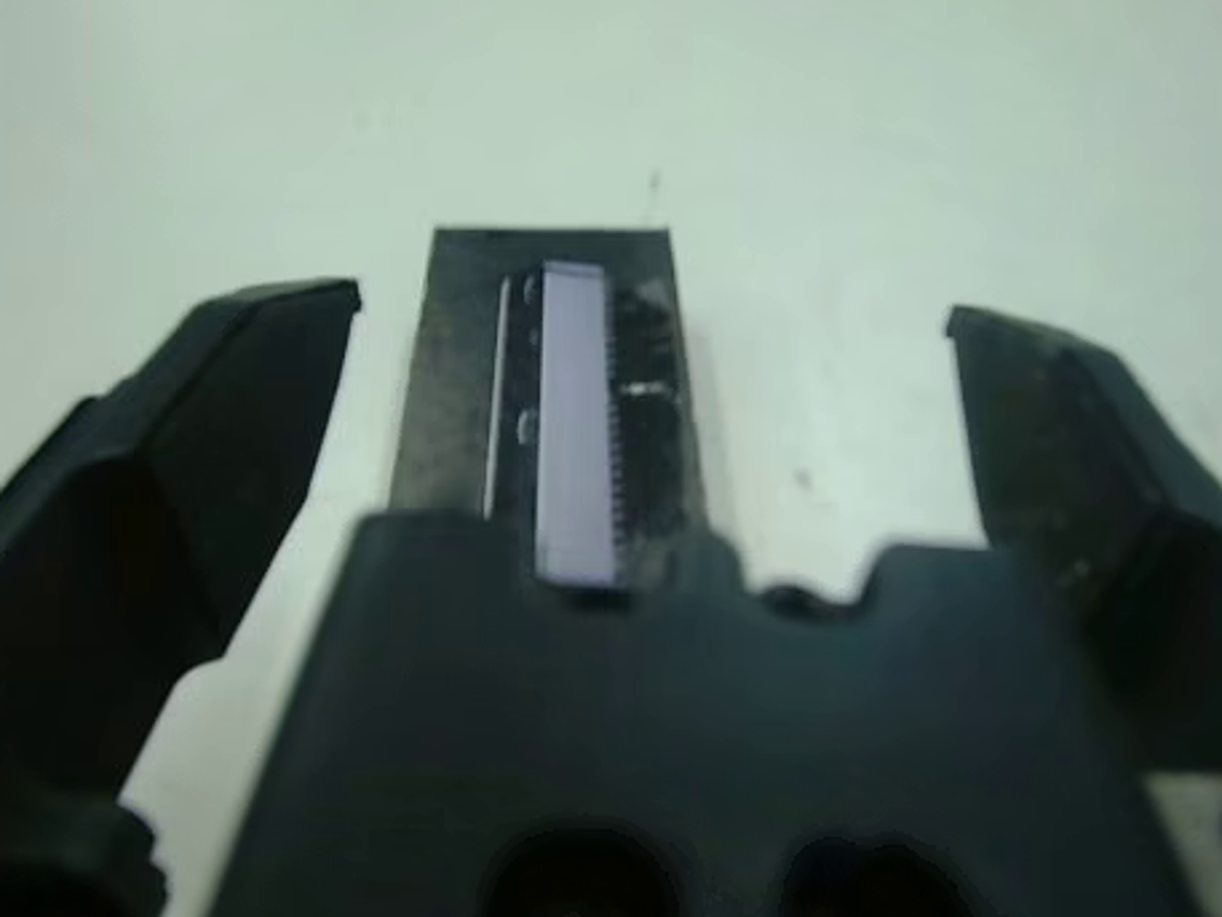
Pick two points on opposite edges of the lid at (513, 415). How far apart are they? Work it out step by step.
Physical span ≈ 5.1 cm
Edges: (406, 414), (694, 417)
Span in the image = √((694 - 406)² + (417 - 414)²) = 288 px
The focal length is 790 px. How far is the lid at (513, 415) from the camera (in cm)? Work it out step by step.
Depth = focal length × physical span / span in the image = 790 × 5.1 / 288 = 14.0 cm
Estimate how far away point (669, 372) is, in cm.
14.7
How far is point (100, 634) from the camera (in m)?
0.07
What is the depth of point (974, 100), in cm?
25.7
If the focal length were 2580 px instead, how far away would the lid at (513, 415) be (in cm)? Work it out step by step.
Depth = focal length × physical span / span in the image = 2580 × 5.1 / 288 = 45.7 cm
